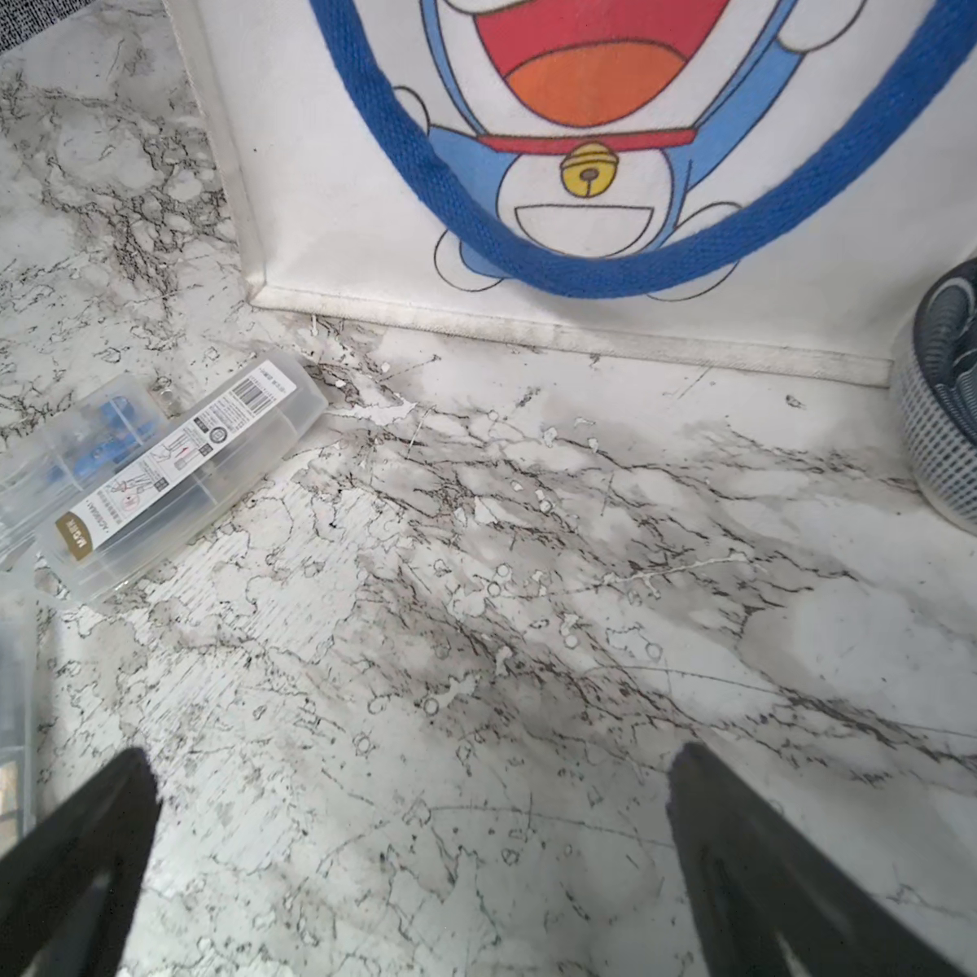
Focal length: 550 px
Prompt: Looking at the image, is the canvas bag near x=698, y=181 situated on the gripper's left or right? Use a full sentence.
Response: The canvas bag near x=698, y=181 lies to the gripper's right.

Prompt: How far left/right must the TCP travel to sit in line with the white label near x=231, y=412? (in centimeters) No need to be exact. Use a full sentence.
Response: Lining my fingers up with the white label near x=231, y=412 takes a sideways move of 8 centimeters left.

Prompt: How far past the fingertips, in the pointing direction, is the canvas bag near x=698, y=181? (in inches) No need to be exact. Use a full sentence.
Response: The forward distance from the fingertips along the approach axis to the canvas bag near x=698, y=181 is 6 inches.

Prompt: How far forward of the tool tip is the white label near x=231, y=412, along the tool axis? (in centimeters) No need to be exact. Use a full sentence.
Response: The approach depth from the fingertips to the white label near x=231, y=412 is about 17 centimeters.

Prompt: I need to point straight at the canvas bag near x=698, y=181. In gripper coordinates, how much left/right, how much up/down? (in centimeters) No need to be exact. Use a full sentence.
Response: The alignment correction needed for the canvas bag near x=698, y=181 in the end effector's frame is 10 centimeters right and 9 centimeters up.

